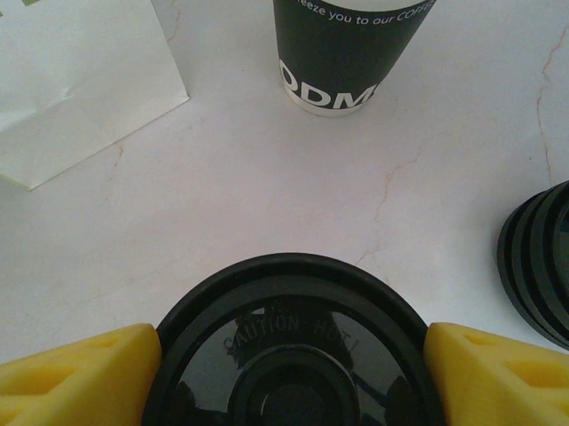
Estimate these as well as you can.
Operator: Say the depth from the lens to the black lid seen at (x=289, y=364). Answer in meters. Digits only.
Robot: 0.082
